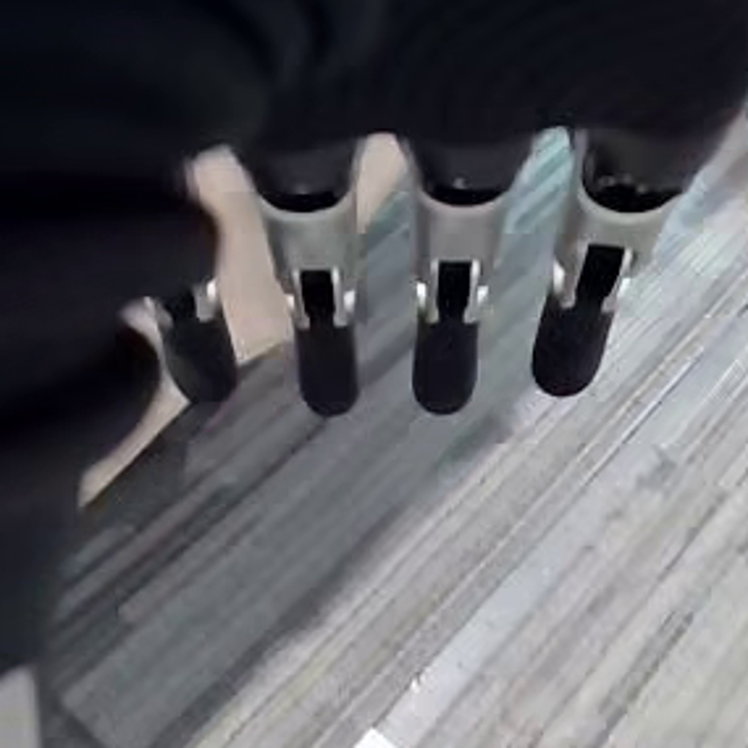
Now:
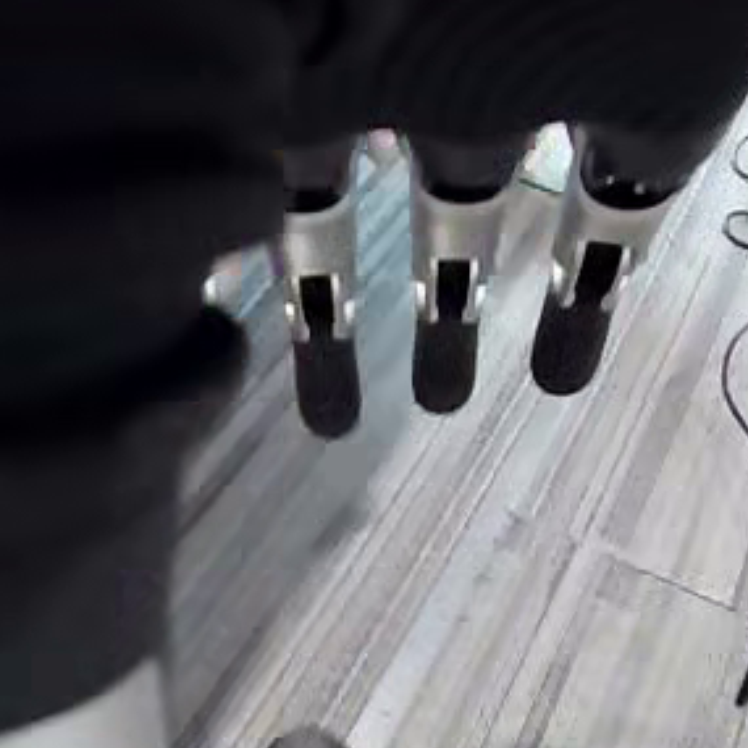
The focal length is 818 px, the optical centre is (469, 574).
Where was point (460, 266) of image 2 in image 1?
on the gripper
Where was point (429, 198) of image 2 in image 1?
on the gripper
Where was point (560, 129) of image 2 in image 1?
on the gripper
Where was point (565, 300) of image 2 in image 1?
on the gripper
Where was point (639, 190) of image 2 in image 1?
on the gripper
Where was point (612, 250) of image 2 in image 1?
on the gripper
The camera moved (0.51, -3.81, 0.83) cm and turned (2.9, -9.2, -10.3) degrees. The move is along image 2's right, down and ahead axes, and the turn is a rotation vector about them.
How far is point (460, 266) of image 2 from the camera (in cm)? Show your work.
Same point in image 1: it moves with the camera, so can't triangulate
Depth by eye ≈ 17.2 cm
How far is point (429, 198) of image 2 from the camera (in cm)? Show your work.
Same point in image 1: it moves with the camera, so can't triangulate
Depth by eye ≈ 15.9 cm
